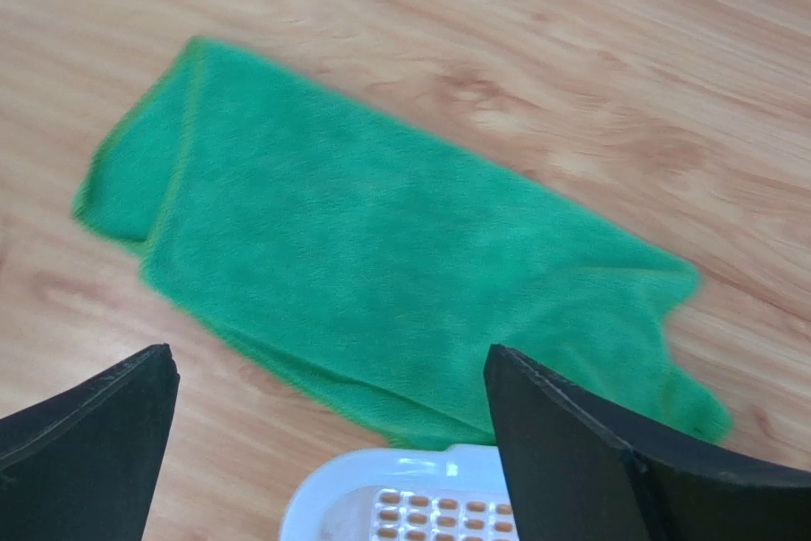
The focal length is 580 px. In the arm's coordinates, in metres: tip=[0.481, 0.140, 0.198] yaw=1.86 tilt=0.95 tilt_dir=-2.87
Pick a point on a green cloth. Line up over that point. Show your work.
Green cloth: at (371, 255)
Going straight down, the gripper lands at: (327, 346)
Error right in the picture ≈ 0.025 m
Error up in the picture ≈ 0.048 m
Picture right, in the arm's axes = (cos(yaw), sin(yaw)) = (cos(1.86), sin(1.86)) = (-0.285, 0.958)
Picture up, in the arm's axes = (-sin(yaw), cos(yaw)) = (-0.958, -0.285)
Move = error right × picture right + error up × picture up = 0.025 × (-0.285, 0.958) + 0.048 × (-0.958, -0.285) = (-0.053, 0.010) m
Target = tip + move = (0.481, 0.140) + (-0.053, 0.010) = (0.428, 0.150) m
Length of the move = √((-0.053)² + 0.010²) = 0.054 m
Already lined up (within 0.02 m)? 0.054 ≥ 0.02, so no
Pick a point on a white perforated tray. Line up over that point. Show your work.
White perforated tray: at (398, 536)
Going straight down, the gripper lands at: (327, 346)
Error right in the picture ≈ 0.039 m
Error up in the picture ≈ -0.108 m
Picture right, in the arm's axes = (cos(yaw), sin(yaw)) = (cos(1.86), sin(1.86)) = (-0.285, 0.958)
Picture up, in the arm's axes = (-sin(yaw), cos(yaw)) = (-0.958, -0.285)
Move = error right × picture right + error up × picture up = 0.039 × (-0.285, 0.958) + (-0.108) × (-0.958, -0.285) = (0.092, 0.068) m
Target = tip + move = (0.481, 0.140) + (0.092, 0.068) = (0.573, 0.208) m
Length of the move = √(0.092² + 0.068²) = 0.114 m
Already lined up (within 0.02 m)? 0.114 ≥ 0.02, so no
